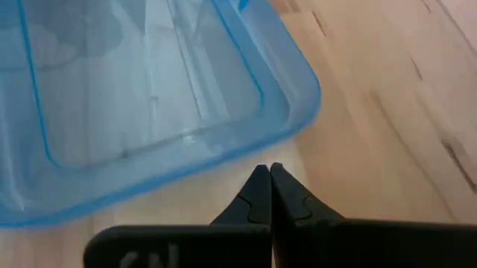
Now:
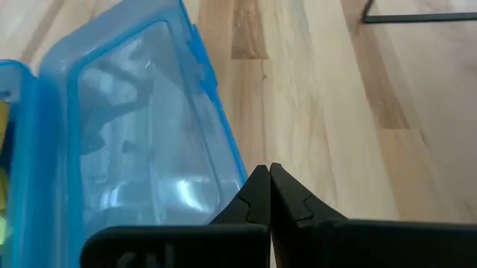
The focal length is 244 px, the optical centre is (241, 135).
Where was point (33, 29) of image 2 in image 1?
out of view
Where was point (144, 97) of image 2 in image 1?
out of view
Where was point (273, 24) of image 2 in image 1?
out of view
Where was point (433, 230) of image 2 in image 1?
on the gripper
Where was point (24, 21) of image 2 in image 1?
out of view
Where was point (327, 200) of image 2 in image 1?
[173, 130]
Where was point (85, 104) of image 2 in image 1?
out of view
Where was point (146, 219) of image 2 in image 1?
out of view
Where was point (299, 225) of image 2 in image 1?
on the gripper
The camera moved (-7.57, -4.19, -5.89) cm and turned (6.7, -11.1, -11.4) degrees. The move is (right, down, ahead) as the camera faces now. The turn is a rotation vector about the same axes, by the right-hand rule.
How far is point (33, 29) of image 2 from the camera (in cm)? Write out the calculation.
In image 1: out of view, so can't triangulate
Depth ≈ 28.5 cm
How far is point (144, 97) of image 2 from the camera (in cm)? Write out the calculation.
In image 1: out of view, so can't triangulate
Depth ≈ 23.2 cm
